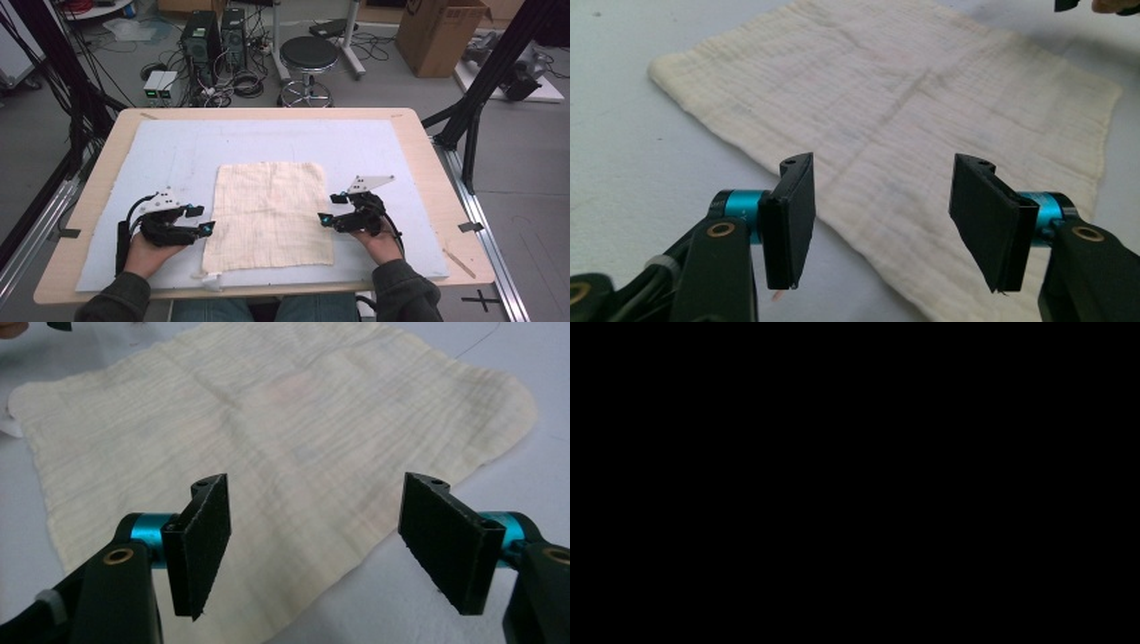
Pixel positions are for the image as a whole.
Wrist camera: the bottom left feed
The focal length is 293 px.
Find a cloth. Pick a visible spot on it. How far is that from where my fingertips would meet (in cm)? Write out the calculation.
Where the fingertips would meet: at (307, 499), depth ≈ 11.2 cm
Cloth: at (269, 423), depth ≈ 20.7 cm
Ahead = object depth - fingertip depth = 20.7 - 11.2 = 9.5 cm
Right of the fingertips ≈ -2.0 cm
Down from the fingertips ≈ -4.9 cm
Distance = √(ahead² + right² + down²) = √(9.5² + (-2.0)² + (-4.9)²) = 10.9 cm
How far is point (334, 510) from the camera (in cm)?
15.9
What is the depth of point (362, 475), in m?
0.171
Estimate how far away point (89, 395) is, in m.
0.262
